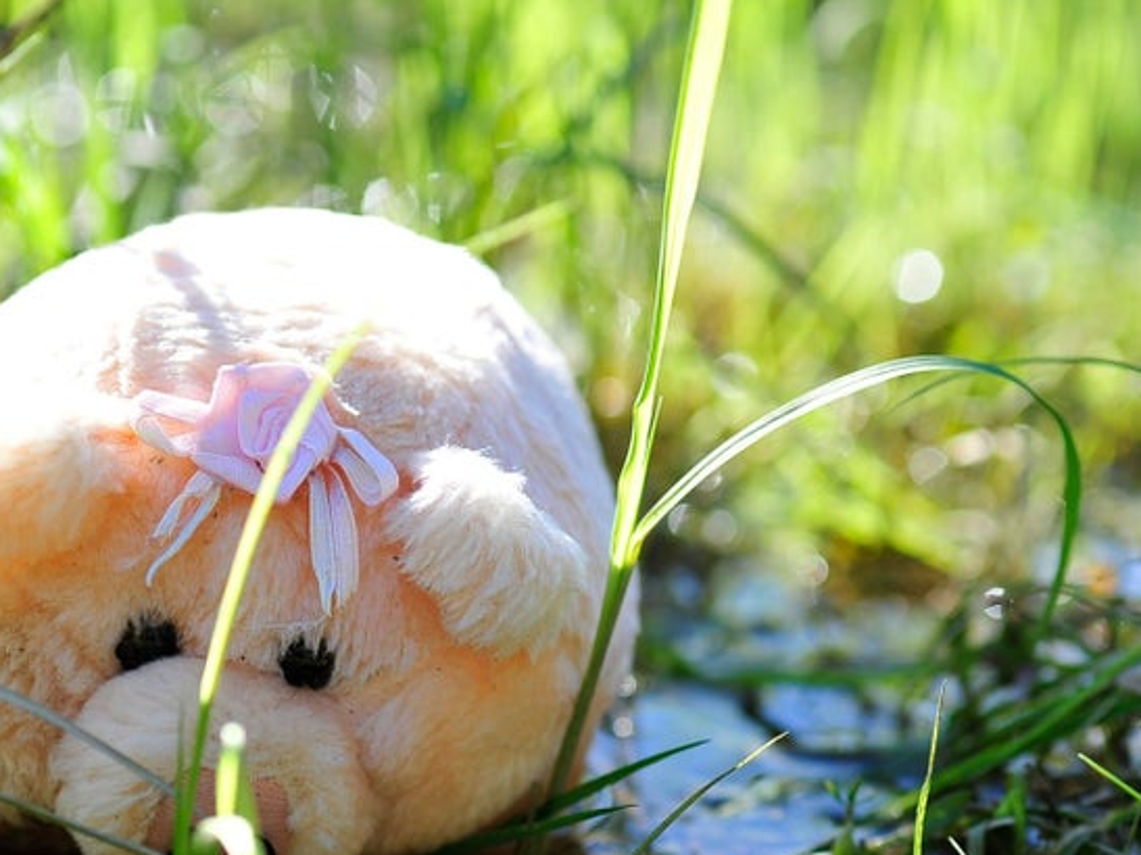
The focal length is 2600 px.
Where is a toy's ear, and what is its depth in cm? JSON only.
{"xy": [489, 553], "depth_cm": 47.3}
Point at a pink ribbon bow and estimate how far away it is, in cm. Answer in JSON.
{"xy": [247, 453], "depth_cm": 48.1}
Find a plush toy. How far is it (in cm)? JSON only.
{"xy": [157, 501], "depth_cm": 48.4}
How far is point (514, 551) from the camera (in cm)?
47.5
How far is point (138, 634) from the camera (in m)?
0.489
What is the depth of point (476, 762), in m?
0.502
